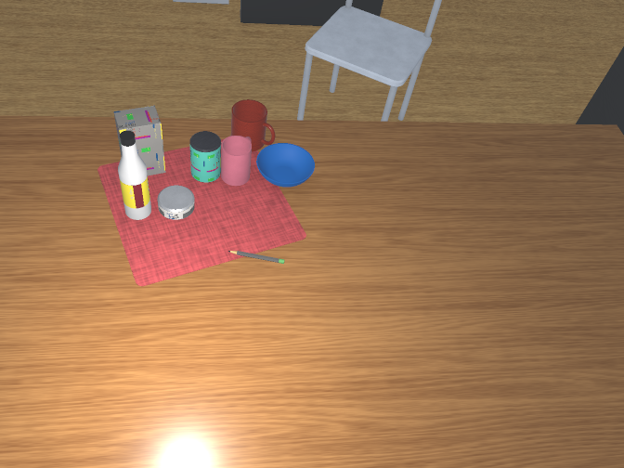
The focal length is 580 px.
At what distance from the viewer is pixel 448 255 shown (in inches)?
54.32

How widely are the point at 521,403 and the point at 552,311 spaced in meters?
0.258

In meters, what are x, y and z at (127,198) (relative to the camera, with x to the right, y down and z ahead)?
(-0.410, -0.080, 1.269)

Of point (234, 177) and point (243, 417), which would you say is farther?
point (234, 177)

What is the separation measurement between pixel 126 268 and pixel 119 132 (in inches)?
12.27

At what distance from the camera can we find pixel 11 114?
2.538 metres

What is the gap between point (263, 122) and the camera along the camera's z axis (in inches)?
57.52

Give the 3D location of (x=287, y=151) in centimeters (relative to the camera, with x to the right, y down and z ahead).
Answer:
(-6.4, -21.4, 149.7)

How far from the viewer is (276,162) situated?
1492mm

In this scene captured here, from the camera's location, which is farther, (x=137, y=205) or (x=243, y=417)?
(x=137, y=205)

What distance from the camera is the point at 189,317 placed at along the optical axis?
1182mm

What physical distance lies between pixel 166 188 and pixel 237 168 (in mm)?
174

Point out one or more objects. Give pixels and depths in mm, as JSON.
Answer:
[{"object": "bowl", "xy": [285, 164], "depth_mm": 1495}, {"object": "box", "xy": [144, 135], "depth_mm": 1313}, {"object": "pencil", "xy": [258, 256], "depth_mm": 1290}, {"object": "mug", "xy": [236, 164], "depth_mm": 1375}]

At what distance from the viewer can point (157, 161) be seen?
54.66 inches

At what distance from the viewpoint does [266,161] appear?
1475 millimetres

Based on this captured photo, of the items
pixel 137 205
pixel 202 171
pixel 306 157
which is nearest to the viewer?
pixel 137 205

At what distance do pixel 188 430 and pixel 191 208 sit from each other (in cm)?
51.7

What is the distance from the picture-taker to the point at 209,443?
3.368 ft
